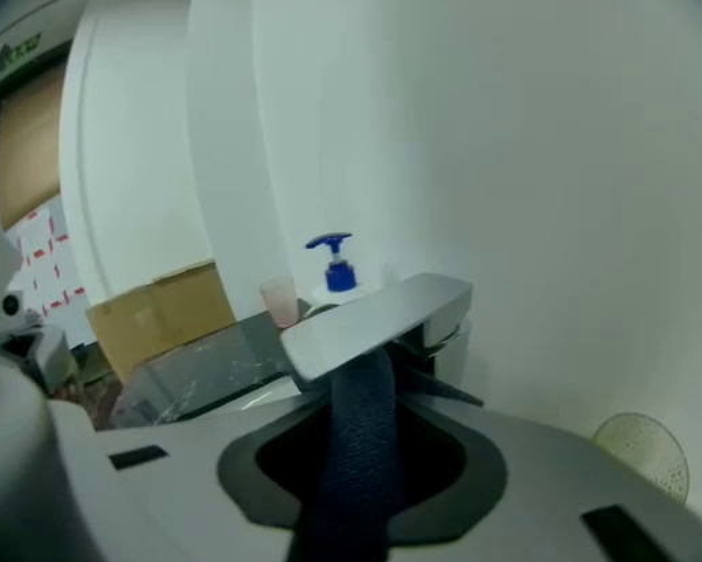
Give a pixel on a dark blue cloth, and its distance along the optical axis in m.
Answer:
[361,451], 0.068 m

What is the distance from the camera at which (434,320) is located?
0.298ft

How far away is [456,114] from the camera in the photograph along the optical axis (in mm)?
115

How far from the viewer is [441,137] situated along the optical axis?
133 millimetres

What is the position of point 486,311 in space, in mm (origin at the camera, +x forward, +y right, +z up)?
(149, 111, -24)

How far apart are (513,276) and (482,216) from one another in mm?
49

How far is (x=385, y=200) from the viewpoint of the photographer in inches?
8.28

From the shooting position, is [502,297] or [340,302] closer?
[502,297]

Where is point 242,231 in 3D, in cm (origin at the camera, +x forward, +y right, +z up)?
(53.2, -29.9, 13.7)

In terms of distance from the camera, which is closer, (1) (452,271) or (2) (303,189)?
(1) (452,271)

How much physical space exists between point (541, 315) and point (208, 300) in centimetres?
97.4

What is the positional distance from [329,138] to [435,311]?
0.278 metres

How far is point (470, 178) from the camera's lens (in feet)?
0.419

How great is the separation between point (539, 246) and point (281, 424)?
168mm

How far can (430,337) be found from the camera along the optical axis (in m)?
0.093

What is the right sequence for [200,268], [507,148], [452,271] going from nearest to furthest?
[507,148]
[452,271]
[200,268]

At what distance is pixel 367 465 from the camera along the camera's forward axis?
6.4 cm

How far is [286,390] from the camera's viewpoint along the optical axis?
29.3 cm
